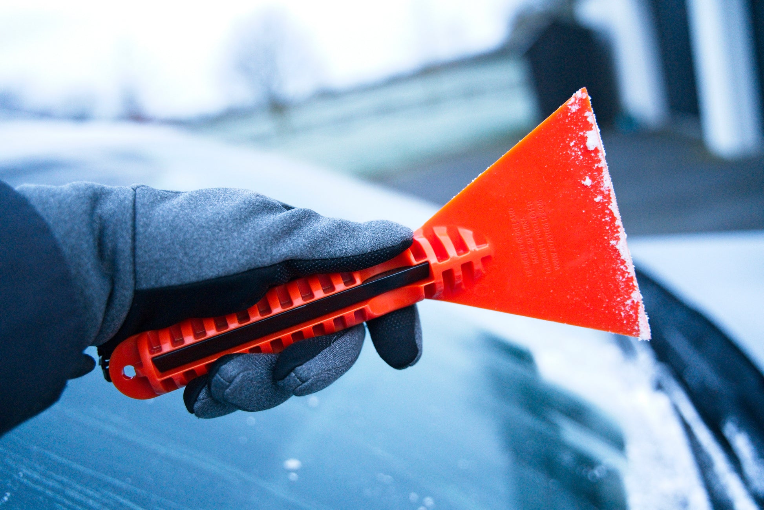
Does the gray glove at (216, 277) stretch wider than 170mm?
No.
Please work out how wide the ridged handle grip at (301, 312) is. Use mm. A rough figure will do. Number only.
25
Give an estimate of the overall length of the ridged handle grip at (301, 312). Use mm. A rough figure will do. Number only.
173
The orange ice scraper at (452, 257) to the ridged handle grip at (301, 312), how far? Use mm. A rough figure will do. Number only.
73
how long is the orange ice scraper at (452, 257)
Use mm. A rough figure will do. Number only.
237
